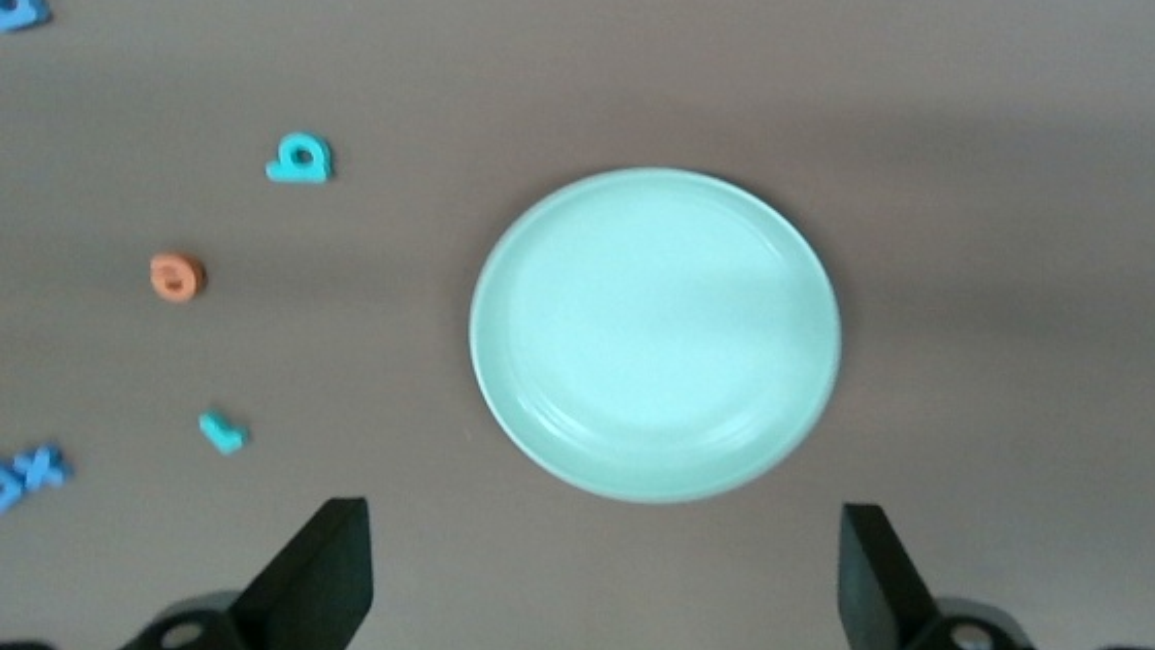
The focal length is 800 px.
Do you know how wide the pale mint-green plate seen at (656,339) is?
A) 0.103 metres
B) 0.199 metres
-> B) 0.199 metres
